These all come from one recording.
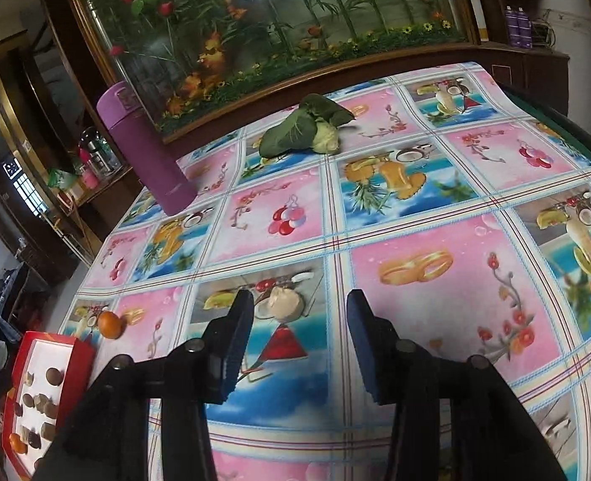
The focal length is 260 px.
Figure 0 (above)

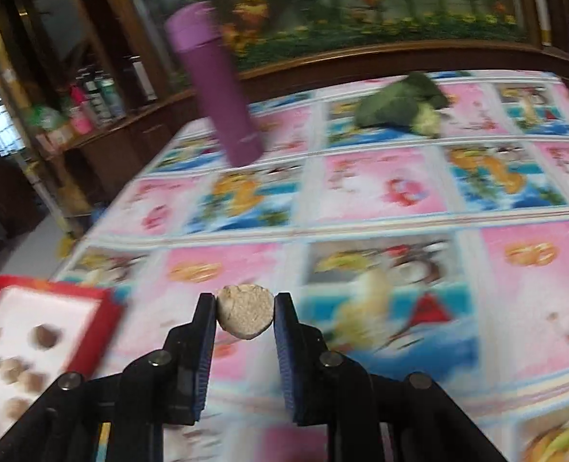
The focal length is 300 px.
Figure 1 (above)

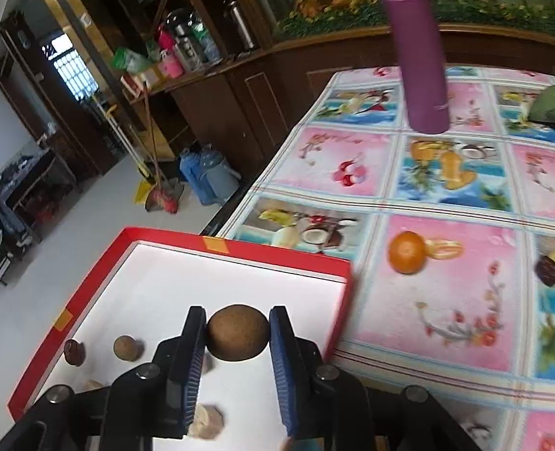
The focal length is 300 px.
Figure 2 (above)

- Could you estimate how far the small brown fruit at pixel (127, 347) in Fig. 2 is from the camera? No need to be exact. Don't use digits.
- Eight inches.
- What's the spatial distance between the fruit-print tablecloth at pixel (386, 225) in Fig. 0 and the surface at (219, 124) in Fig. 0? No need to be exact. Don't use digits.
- Forty-six inches.
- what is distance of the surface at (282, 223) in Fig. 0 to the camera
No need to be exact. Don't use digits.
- Ten inches.
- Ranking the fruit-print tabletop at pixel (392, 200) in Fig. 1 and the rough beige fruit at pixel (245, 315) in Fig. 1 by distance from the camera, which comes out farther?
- The fruit-print tabletop.
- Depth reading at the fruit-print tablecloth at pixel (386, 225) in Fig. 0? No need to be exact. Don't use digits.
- Eight inches.
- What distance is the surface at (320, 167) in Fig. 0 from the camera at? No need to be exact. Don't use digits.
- Twelve inches.
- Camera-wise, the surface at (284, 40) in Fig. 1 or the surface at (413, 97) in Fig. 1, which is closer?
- The surface at (413, 97) in Fig. 1.
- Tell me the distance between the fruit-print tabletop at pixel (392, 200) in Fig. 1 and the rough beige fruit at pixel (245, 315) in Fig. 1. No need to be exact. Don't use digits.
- Eight inches.
